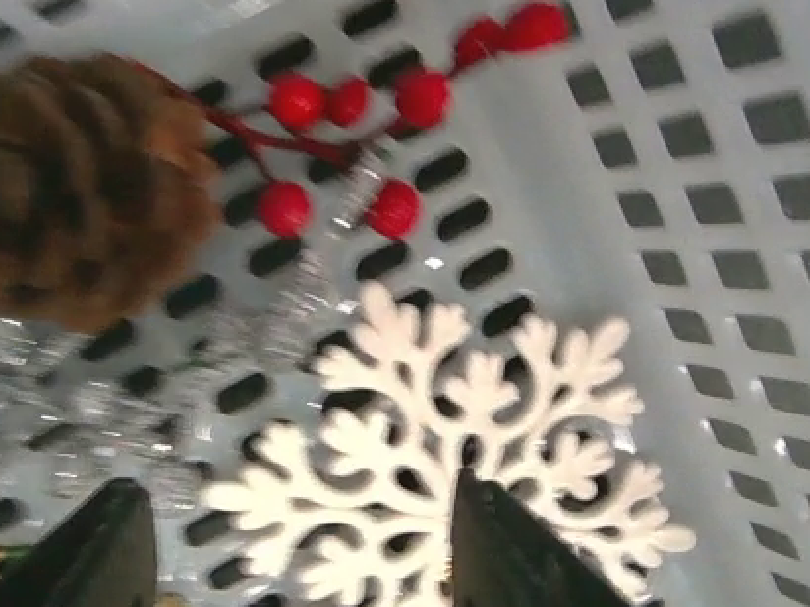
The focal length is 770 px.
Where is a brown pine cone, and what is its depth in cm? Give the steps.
Location: (46, 193)
Endpoints: (17, 316), (61, 61)
Size in the image = √((61 − 17)² + (316 − 61)²) = 259 px
Actual size ≈ 3.3 cm
Distance = focal length × actual size / size in the image = 770 × 3.3 / 259 = 9.8 cm
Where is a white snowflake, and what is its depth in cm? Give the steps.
Location: (372, 484)
Endpoints: (248, 565), (626, 386)
Size in the image = √((626 − 248)² + (565 − 386)²) = 418 px
Actual size ≈ 7.3 cm
Distance = focal length × actual size / size in the image = 770 × 7.3 / 418 = 13.4 cm
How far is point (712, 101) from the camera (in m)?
0.097
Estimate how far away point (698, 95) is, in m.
0.098
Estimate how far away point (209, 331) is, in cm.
12.9
